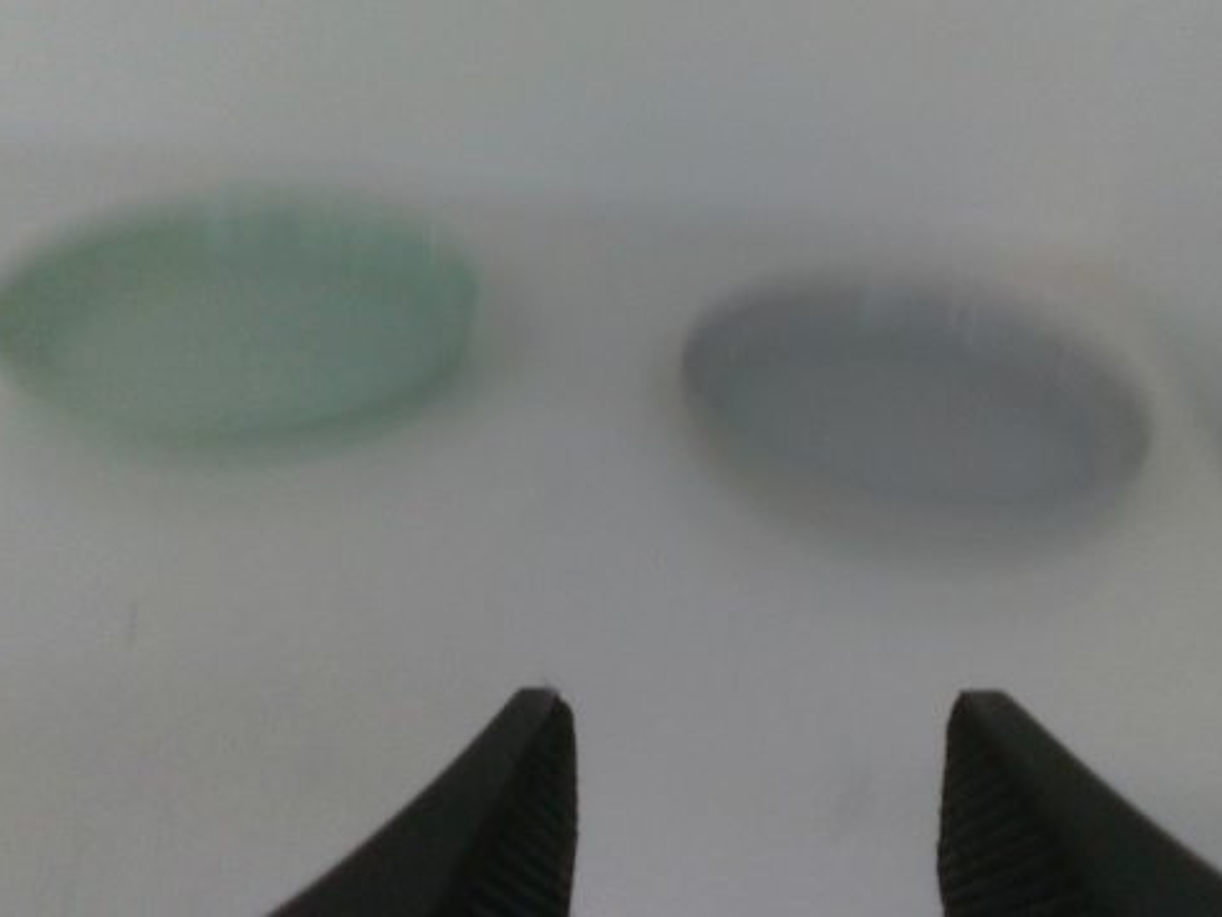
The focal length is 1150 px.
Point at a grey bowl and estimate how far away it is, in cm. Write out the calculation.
Location: (917, 411)
Edges: (682, 358), (1145, 435)
Span in the image = √((1145 - 682)² + (435 - 358)²) = 469 px
Real span ≈ 19.9 cm
Distance from the camera = focal length × real span / span in the image = 1150 × 19.9 / 469 = 48.8 cm
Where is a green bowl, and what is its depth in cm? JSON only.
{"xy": [232, 314], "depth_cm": 53.9}
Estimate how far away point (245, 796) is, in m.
0.311
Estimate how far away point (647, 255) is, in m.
0.634
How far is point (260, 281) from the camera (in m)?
0.564
